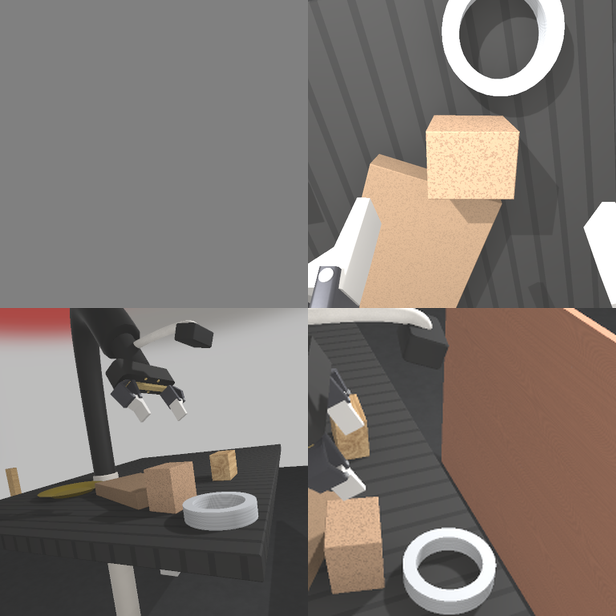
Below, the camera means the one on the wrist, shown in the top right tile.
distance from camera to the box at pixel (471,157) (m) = 0.196
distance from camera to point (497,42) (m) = 0.241
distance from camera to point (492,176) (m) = 0.202
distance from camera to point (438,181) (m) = 0.202
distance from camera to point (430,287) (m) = 0.291
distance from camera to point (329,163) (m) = 0.275
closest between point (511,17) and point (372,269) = point (511,17)
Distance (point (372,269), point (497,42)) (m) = 0.273
